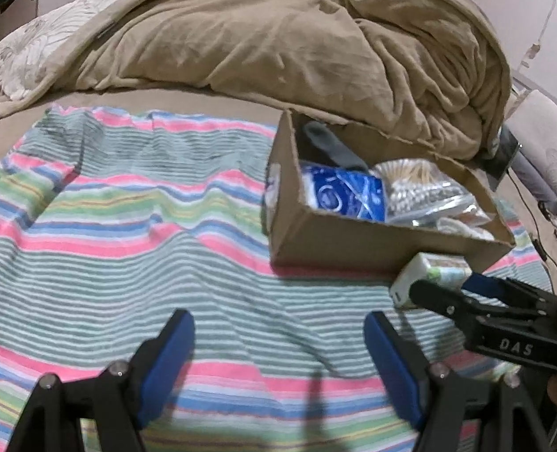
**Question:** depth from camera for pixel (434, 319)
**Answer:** 0.201 meters

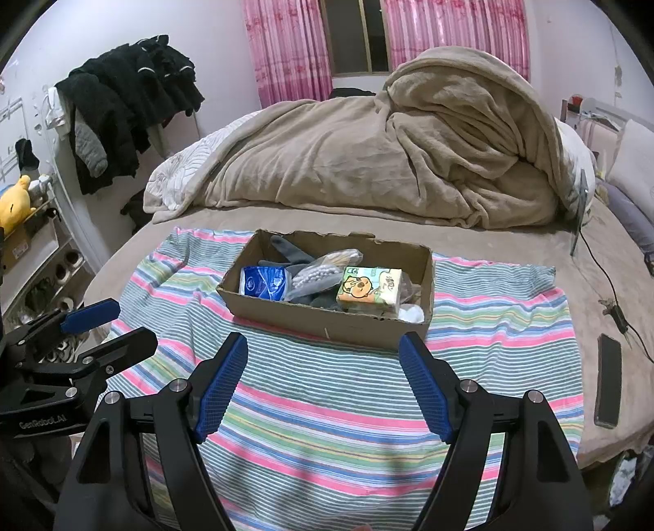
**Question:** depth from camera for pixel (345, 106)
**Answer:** 0.658 meters

